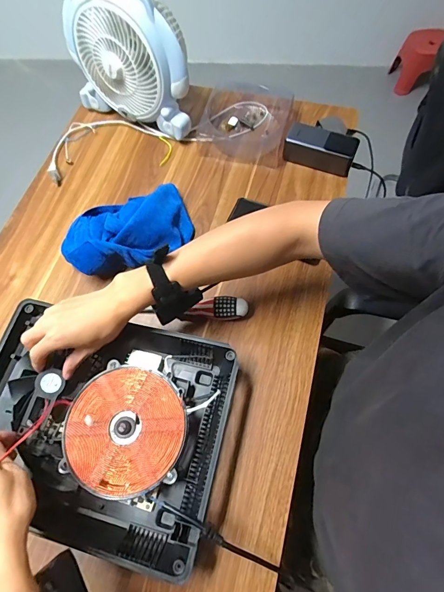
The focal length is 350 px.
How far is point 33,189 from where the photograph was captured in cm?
70.2

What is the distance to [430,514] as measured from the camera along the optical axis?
24.9 cm

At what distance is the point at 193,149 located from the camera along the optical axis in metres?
0.71

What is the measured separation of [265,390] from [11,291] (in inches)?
17.93

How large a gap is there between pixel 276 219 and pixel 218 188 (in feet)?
0.97

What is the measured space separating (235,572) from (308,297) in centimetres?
38.2

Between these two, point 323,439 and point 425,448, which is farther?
point 323,439

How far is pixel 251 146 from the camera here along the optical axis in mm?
695

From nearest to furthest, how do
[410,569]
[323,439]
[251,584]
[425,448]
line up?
[410,569], [425,448], [251,584], [323,439]

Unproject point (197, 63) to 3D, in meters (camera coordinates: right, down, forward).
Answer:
(-0.147, -1.371, 2.081)

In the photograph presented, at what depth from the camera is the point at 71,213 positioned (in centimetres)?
65.7

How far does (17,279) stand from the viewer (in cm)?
60.9

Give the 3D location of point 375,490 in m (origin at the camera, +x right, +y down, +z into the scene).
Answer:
(0.138, 0.175, 0.317)

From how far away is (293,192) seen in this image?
660mm

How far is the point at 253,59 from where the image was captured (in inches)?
74.61

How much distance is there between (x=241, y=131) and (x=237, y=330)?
42.7cm

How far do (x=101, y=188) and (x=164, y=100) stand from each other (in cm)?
20.4

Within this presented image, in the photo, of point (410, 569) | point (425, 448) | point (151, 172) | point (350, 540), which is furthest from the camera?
point (151, 172)

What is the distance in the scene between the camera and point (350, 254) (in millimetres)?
360

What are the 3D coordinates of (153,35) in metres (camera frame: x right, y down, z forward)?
(-0.112, -0.428, 0.580)

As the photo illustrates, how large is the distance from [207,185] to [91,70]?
0.32 m

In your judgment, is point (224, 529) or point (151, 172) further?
point (151, 172)

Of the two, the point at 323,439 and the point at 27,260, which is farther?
the point at 27,260
